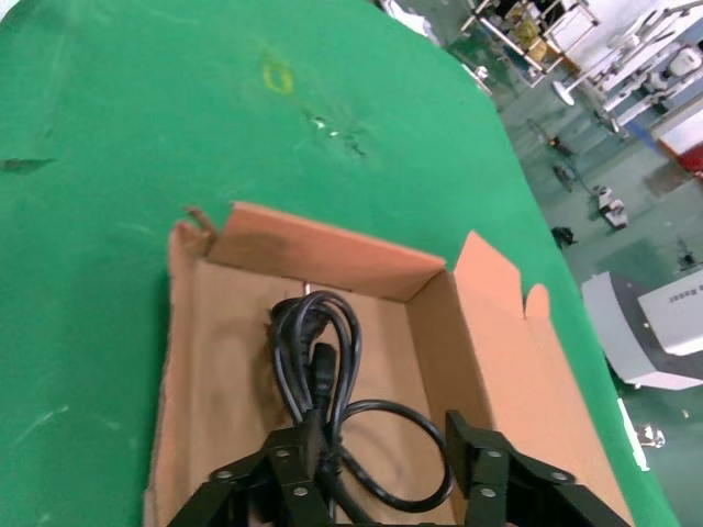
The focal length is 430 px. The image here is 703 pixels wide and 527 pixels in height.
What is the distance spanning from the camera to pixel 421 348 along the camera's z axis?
34.6 cm

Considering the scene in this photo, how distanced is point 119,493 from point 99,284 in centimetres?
10.8

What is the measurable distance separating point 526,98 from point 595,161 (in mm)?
965

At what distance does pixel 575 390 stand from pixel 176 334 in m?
0.41

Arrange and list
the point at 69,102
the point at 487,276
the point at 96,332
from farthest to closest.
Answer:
the point at 487,276 > the point at 69,102 > the point at 96,332

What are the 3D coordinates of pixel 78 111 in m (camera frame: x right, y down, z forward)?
(-0.182, -0.102, 0.281)

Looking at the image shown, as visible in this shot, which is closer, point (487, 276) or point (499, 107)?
point (487, 276)

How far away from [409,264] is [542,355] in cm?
21.6

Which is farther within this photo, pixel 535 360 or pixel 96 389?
pixel 535 360

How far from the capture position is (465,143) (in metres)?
0.62

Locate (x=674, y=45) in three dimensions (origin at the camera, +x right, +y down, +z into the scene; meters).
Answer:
(3.570, -2.454, 4.734)

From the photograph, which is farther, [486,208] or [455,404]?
[486,208]

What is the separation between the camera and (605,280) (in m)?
2.07

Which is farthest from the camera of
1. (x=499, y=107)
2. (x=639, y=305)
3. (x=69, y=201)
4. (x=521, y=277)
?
(x=499, y=107)

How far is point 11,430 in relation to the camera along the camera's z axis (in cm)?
18.5

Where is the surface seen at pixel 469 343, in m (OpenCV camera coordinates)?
(0.085, 0.056, 0.315)

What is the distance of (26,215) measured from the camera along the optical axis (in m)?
0.23

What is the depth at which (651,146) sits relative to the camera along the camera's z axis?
231.04 inches

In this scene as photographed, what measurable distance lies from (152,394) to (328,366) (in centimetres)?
9.9

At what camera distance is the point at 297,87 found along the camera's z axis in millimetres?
444

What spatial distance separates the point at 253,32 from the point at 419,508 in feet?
1.50

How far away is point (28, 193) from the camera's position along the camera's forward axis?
0.24 meters

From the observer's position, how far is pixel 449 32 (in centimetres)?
365.5
